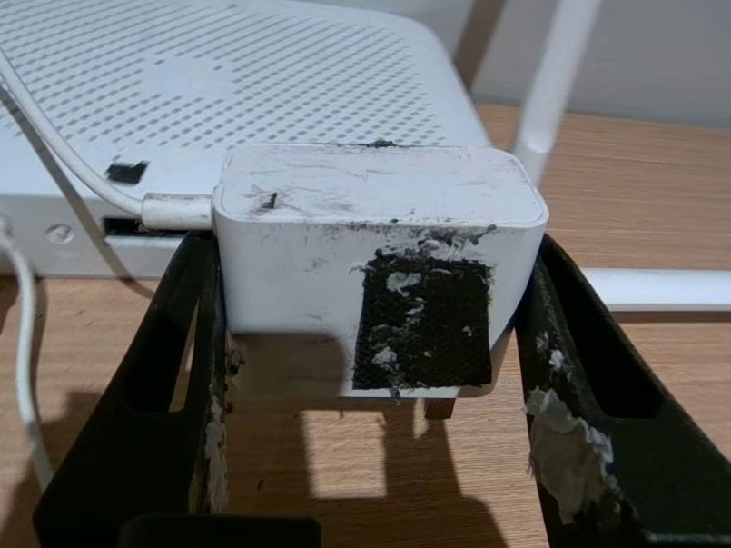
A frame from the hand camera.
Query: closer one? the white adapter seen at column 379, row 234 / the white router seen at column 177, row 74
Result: The white adapter.
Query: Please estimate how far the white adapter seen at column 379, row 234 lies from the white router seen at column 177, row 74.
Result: 114 millimeters.
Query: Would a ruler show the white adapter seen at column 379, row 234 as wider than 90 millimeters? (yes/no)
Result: No.
